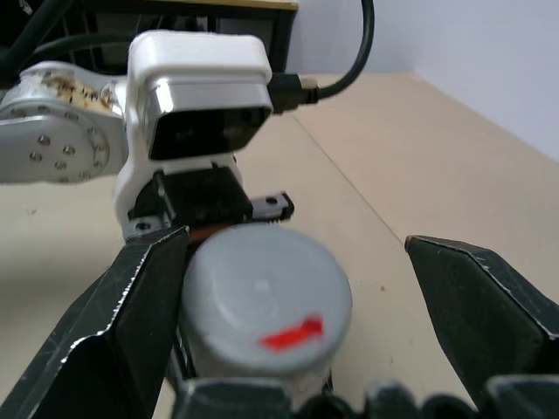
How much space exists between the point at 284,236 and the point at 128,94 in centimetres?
7.3

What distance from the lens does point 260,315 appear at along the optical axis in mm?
84

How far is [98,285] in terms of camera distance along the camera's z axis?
0.212ft

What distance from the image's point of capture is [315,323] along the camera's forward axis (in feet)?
0.279

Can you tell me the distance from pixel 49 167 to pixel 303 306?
16.4cm

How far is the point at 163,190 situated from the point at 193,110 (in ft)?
0.153

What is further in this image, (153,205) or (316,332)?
(153,205)

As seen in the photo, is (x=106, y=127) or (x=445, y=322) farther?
(x=106, y=127)

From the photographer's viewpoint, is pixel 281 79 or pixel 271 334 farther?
pixel 281 79

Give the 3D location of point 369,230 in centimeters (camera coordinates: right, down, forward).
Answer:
(10.6, 2.5, 37.5)

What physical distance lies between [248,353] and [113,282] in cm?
3.3

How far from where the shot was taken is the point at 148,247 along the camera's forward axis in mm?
74

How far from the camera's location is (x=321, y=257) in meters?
0.101

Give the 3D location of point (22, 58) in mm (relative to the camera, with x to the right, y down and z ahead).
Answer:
(-95, -57, 130)

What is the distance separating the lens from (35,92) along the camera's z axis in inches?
6.35

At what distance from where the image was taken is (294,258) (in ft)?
0.328

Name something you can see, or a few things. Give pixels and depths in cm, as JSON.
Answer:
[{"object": "lid", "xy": [267, 301], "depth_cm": 8.8}]

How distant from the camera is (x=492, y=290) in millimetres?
66
